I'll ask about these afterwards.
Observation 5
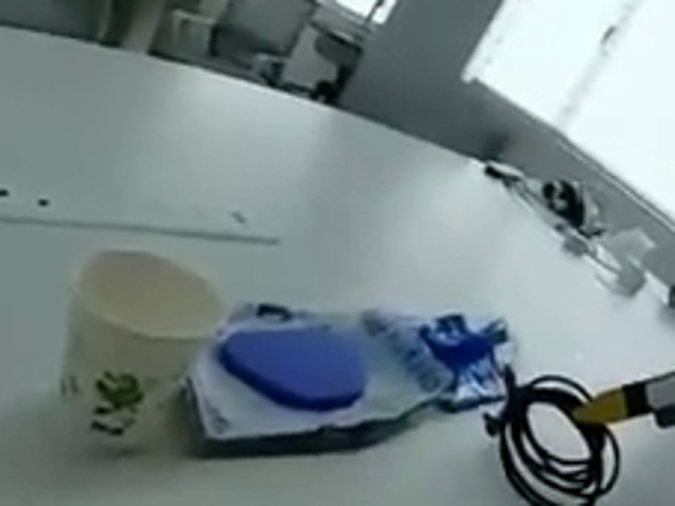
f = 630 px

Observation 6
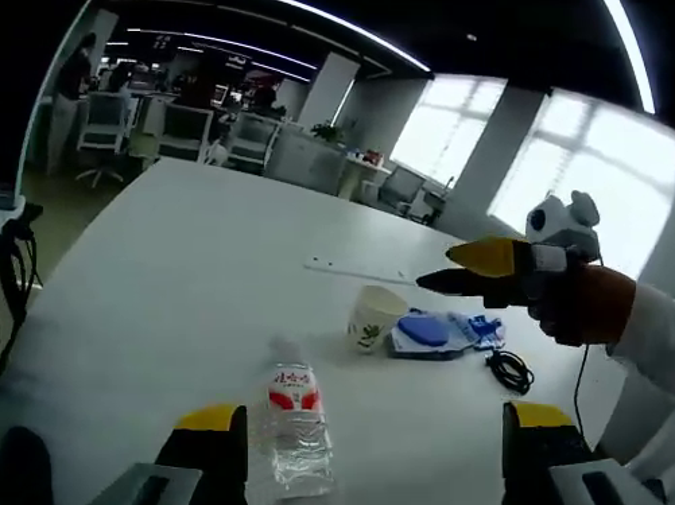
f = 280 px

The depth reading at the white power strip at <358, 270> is 63.2 cm.
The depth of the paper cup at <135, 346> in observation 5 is 25.4 cm.
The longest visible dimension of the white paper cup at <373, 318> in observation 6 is 9.7 cm.
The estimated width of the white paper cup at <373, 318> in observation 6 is 5.7 cm.
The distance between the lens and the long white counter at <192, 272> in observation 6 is 36.9 cm.
